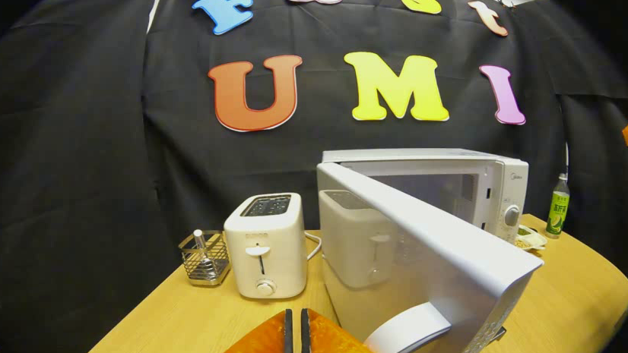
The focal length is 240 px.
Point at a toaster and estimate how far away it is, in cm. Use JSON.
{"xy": [264, 225], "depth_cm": 36.7}
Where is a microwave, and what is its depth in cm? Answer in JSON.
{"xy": [426, 266], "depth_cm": 11.2}
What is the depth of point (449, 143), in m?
0.726
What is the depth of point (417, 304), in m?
0.120
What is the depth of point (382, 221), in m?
0.162
